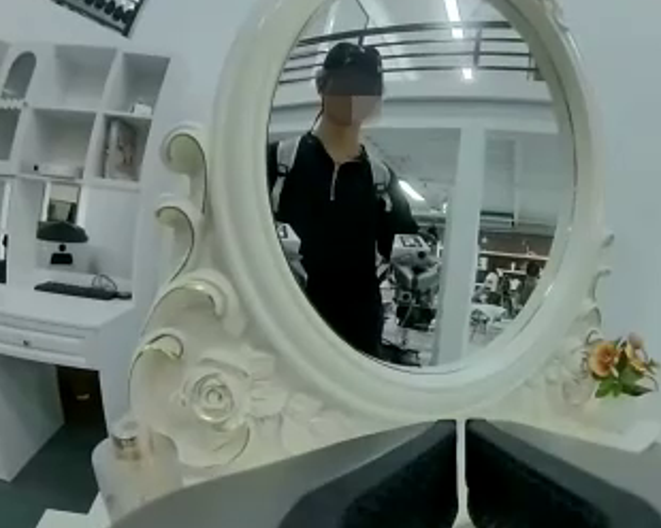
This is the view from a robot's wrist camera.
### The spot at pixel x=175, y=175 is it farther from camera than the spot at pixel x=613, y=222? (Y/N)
N.

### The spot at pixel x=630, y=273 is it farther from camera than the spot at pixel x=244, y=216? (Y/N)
Y.

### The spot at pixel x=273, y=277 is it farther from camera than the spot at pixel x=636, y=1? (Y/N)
N.

